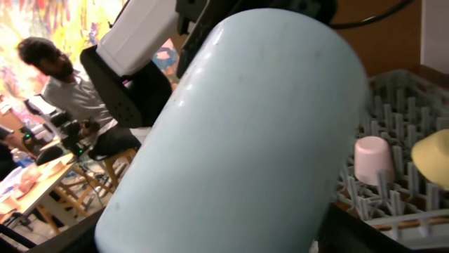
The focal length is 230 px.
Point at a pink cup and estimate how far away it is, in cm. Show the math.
Position in the image: (371, 158)
Opposite edges: (374, 136), (374, 185)
Span in the image = 185 - 136 = 49 px
Actual span ~ 10.3 cm
Depth = focal length * actual span / span in the image = 230 * 10.3 / 49 = 48.3 cm
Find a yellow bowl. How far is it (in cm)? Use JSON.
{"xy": [431, 158], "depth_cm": 37.8}
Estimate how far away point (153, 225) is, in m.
0.063
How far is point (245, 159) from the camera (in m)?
0.061
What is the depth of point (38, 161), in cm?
160.1
